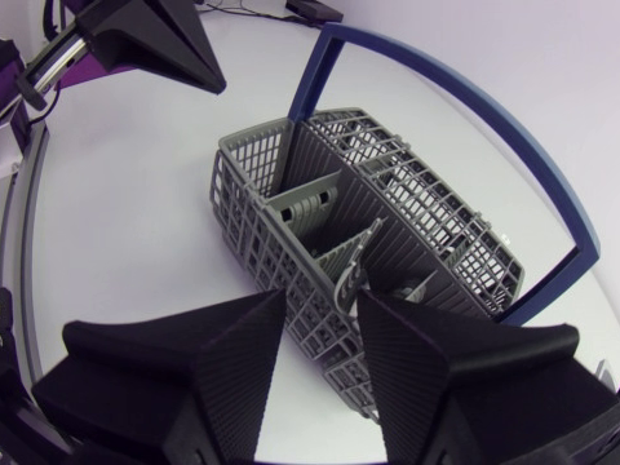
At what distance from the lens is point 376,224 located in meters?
0.19

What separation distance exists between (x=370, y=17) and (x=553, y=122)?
2.242ft

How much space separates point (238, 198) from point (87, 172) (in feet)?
0.81

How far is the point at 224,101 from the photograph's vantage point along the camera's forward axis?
42.2 centimetres

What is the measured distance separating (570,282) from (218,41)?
0.75 metres

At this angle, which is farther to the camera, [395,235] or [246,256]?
[246,256]

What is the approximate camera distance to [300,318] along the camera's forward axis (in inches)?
7.94

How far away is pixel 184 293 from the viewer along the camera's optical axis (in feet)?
0.80

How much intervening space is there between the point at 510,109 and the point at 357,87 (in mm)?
382

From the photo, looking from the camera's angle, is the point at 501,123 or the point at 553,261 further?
the point at 553,261

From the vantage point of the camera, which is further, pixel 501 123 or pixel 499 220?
pixel 499 220

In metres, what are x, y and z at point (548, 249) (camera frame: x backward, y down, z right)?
(-0.421, 0.040, 0.449)

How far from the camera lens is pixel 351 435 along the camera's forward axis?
0.20 m

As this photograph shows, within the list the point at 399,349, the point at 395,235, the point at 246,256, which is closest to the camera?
the point at 399,349

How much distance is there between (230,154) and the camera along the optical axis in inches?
7.68

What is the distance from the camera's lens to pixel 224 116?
39.8 centimetres

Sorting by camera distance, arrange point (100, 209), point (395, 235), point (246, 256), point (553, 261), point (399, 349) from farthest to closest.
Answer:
1. point (553, 261)
2. point (100, 209)
3. point (246, 256)
4. point (395, 235)
5. point (399, 349)

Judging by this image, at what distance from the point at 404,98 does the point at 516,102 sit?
0.920ft

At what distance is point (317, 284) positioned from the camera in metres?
0.16

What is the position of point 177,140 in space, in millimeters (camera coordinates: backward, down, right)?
(-349, -120, -177)

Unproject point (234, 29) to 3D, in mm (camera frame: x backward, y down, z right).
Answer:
(-643, -550, -215)

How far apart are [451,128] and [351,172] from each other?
496mm

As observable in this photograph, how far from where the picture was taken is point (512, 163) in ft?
1.88
